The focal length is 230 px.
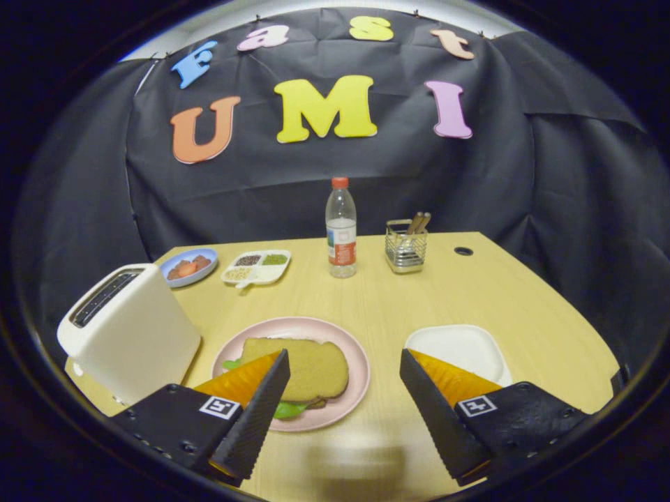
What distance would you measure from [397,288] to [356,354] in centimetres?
21.7

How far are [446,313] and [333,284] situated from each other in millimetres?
241

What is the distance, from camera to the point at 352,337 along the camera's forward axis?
28.1 centimetres

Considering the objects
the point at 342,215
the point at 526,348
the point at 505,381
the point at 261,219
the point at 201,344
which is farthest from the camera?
the point at 261,219

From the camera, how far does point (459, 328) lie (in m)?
0.30

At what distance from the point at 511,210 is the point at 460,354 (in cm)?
86.4

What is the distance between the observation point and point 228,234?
0.82m

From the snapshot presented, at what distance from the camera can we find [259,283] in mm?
475

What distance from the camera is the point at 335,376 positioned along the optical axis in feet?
0.72

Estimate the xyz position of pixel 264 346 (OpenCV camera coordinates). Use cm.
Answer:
(-9.5, 14.1, 25.9)

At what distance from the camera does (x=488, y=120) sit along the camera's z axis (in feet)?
1.95

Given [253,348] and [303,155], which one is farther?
[303,155]

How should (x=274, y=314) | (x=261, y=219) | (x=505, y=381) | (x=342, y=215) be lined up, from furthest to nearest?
(x=261, y=219) → (x=342, y=215) → (x=274, y=314) → (x=505, y=381)

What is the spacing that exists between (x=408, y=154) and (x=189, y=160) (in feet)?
2.79

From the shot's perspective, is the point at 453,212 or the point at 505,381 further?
the point at 453,212

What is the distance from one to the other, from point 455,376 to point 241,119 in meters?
0.95

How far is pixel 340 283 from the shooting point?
47.9 centimetres

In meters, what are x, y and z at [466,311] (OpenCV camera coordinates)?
(0.239, 0.127, 0.347)

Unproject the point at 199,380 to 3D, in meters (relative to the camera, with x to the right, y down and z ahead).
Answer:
(-0.204, 0.212, 0.226)

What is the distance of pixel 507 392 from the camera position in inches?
2.14

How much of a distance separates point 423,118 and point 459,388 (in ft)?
2.95

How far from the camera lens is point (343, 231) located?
0.45 metres

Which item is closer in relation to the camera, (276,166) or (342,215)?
(342,215)
